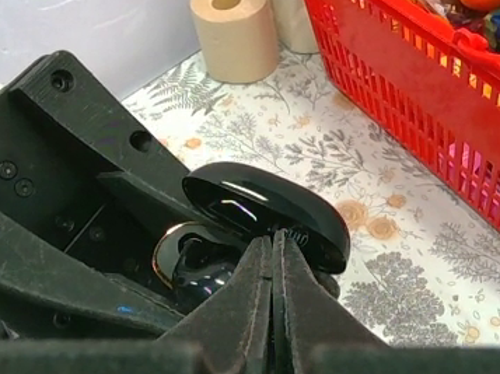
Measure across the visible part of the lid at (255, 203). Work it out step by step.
Physical span ≈ 4.9 cm
Edge pixels: (189, 173), (349, 247)
Apparent span = √((349 - 189)² + (247 - 173)²) = 176 px
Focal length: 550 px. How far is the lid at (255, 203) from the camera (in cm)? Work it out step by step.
Distance = focal length × physical span / apparent span = 550 × 4.9 / 176 = 15.3 cm
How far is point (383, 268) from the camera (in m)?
0.57
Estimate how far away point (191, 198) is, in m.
0.17
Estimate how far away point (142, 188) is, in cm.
17.7
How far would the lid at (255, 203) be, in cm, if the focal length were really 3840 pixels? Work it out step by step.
Distance = focal length × physical span / apparent span = 3840 × 4.9 / 176 = 106.9 cm
